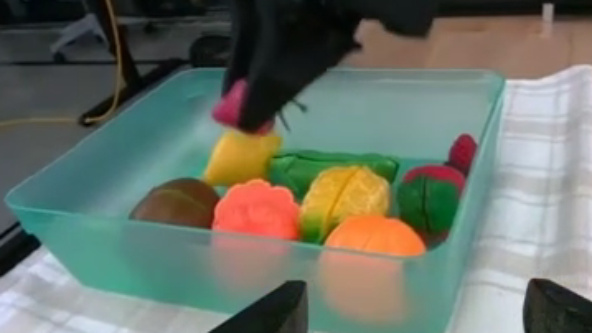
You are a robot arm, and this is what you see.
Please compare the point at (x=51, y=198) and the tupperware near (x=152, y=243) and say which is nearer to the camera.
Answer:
The tupperware near (x=152, y=243)
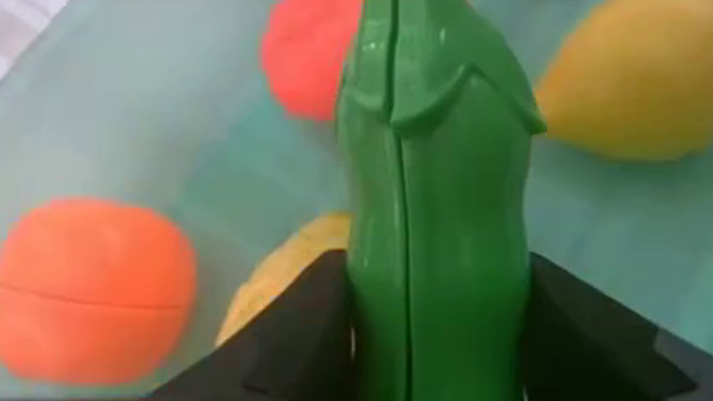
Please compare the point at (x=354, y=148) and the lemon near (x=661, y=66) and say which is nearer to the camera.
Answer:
The point at (x=354, y=148)
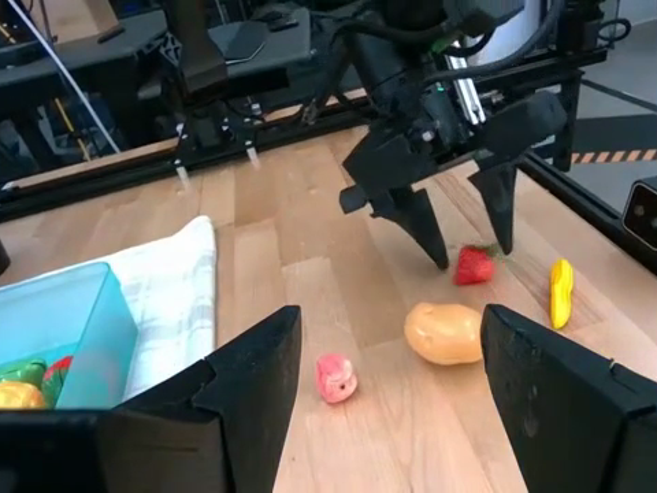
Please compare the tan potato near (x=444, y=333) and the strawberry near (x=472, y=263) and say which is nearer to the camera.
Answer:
The tan potato
